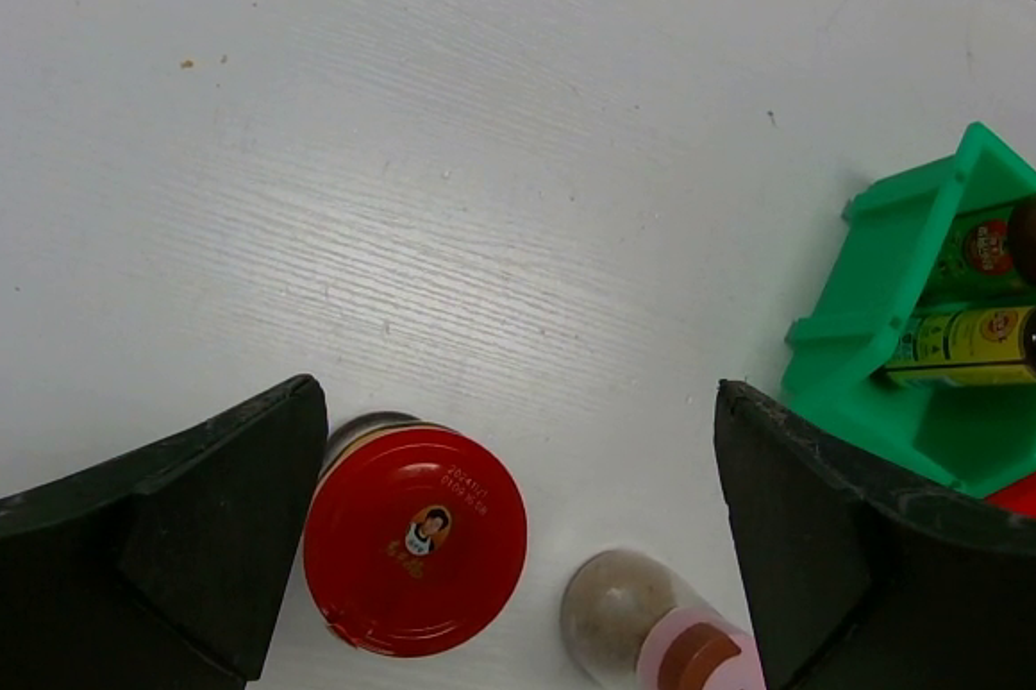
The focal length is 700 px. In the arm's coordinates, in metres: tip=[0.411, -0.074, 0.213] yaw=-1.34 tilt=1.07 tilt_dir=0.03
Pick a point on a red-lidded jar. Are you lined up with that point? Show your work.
Red-lidded jar: pixel (415, 544)
Where the gripper would land if lowered straight down: (390, 407)
Offset right in the image ≈ -0.009 m (as if seen from straight overhead; perspective puts the point's pixel right of the landing spot)
Offset up in the image ≈ -0.041 m
Image right, in the arm's axes = (cos(yaw), sin(yaw)) = (cos(-1.34), sin(-1.34)) = (0.229, -0.973)
Image up, in the arm's axes = (-sin(yaw), cos(yaw)) = (0.973, 0.229)
Move = offset right × image right + offset up × image up = -0.009 × (0.229, -0.973) + (-0.041) × (0.973, 0.229) = (-0.042, -0.001) m
Target = tip + move = (0.411, -0.074) + (-0.042, -0.001) = (0.369, -0.075) m
Distance to move = √((-0.042)² + (-0.001)²) = 0.042 m
Lined up (within 0.02 m)? 0.042 ≥ 0.02, so no
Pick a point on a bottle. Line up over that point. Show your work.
Bottle: pixel (994, 344)
Where the gripper would land if lowered straight down: (390, 407)
Offset right in the image ≈ 0.276 m
Offset up in the image ≈ 0.032 m
Image right, in the arm's axes = (cos(yaw), sin(yaw)) = (cos(-1.34), sin(-1.34)) = (0.229, -0.973)
Image up, in the arm's axes = (-sin(yaw), cos(yaw)) = (0.973, 0.229)
Move = offset right × image right + offset up × image up = 0.276 × (0.229, -0.973) + 0.032 × (0.973, 0.229) = (0.094, -0.261) m
Target = tip + move = (0.411, -0.074) + (0.094, -0.261) = (0.505, -0.335) m
Distance to move = √(0.094² + (-0.261)²) = 0.277 m
Lined up before the move (within 0.02 m)? 0.277 ≥ 0.02, so no
